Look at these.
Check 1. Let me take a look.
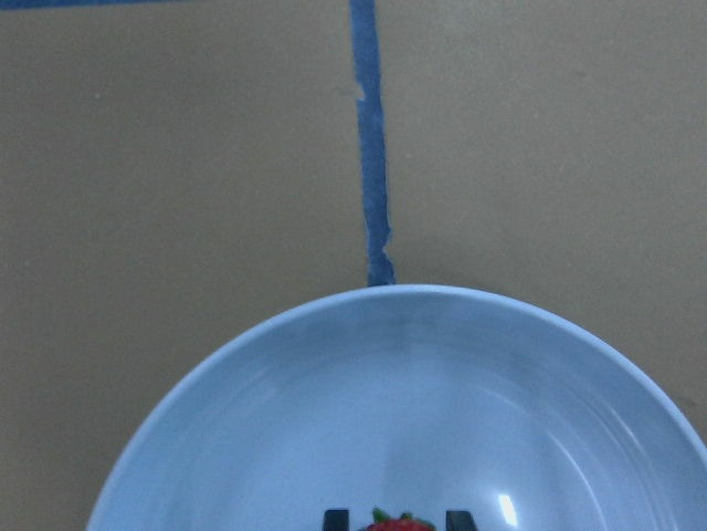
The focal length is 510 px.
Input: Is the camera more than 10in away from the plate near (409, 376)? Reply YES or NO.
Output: NO
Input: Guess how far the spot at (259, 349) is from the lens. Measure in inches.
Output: 6.4in
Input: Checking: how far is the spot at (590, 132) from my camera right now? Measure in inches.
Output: 7.4in
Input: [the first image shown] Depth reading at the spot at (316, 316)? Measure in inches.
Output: 6.5in
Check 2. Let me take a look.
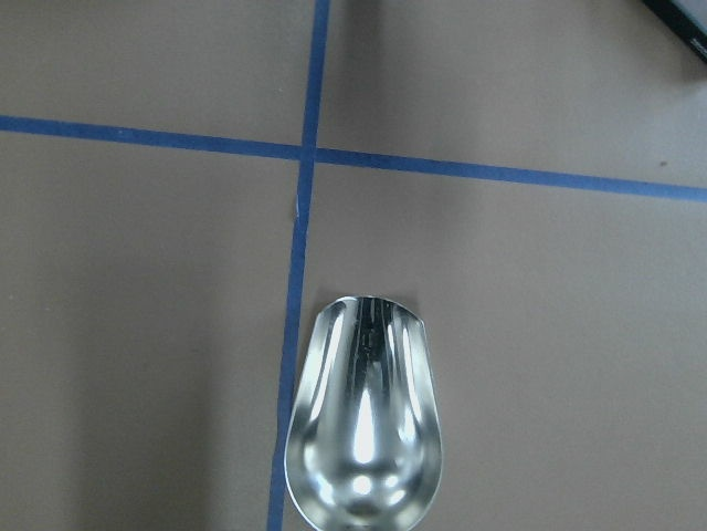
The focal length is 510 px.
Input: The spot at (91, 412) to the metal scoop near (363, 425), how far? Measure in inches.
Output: 7.0in
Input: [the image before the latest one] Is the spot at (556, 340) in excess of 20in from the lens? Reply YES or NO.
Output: NO
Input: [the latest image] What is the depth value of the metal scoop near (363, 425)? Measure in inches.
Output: 12.8in
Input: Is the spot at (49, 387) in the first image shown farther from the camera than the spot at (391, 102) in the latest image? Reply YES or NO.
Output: NO
